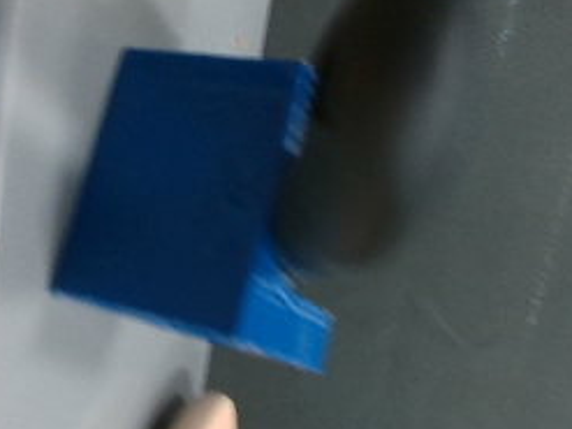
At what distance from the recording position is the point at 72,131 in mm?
128

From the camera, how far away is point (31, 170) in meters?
0.117

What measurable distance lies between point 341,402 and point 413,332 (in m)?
0.063

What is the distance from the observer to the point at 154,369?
0.212 meters

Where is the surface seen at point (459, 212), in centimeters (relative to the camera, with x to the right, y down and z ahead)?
(10.0, -0.1, 41.1)

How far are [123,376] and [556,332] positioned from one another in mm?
297

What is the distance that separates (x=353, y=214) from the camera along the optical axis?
0.073 metres

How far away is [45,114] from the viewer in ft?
0.388

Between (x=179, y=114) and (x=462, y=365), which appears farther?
(x=462, y=365)

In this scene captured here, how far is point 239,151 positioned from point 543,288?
324 millimetres

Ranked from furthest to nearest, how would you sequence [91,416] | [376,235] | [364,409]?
[364,409], [91,416], [376,235]

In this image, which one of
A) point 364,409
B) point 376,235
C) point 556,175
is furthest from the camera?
point 364,409

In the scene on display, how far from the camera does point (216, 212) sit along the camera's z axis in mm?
123

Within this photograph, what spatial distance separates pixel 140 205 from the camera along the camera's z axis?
129 millimetres

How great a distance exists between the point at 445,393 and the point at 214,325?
336mm

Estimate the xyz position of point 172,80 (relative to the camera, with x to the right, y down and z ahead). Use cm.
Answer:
(-2.2, -2.6, 13.5)

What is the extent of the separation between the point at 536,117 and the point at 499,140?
0.90 inches

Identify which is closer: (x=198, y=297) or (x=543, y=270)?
(x=198, y=297)

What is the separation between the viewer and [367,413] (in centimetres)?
43.6

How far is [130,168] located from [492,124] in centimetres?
31.0

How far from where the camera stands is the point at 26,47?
0.110 metres

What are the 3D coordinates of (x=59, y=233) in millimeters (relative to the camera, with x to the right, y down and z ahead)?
(-42, 3, 130)

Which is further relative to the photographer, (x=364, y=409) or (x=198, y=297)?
(x=364, y=409)
